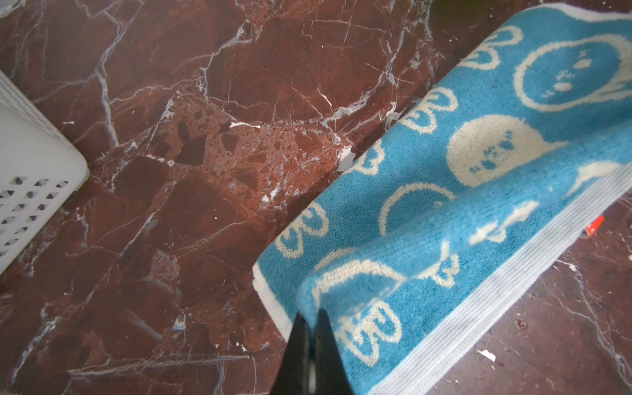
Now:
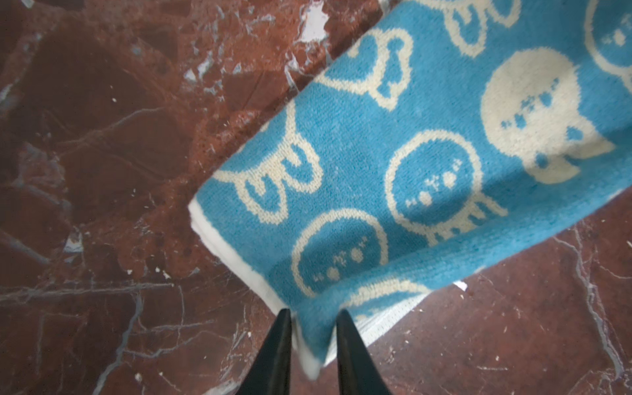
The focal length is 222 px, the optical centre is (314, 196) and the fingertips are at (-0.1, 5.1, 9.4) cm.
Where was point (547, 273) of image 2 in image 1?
[570, 344]
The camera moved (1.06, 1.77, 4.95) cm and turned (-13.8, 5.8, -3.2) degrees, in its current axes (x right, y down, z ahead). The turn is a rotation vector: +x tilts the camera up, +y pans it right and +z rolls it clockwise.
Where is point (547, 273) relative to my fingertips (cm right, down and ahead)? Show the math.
Same point in image 1: (570, 344)
Lens distortion: small
Without the rotation = (570, 344) rotated by (13.8, -5.8, 3.2) degrees = (493, 277)
Shift in x = 493 - 547 = -54 px
Pixels from centre = 493 - 314 = 179 px
Depth = (focal length * move right - pixels from centre * move ahead) / shift = (222 * 1.06 - 179 * 4.95) / (-54) = (235.32 - 886.05) / (-54) = -650.73 / (-54) = 12.1 cm
Right of the camera ≈ 12.7 cm
Down from the camera ≈ 3.9 cm
Offset = (right, down, depth) - fingertips = (12.7, 3.9, 12.1) - (-0.1, 5.1, 9.4) = (12.8, -1.2, 2.7) cm
Between the fingers? no
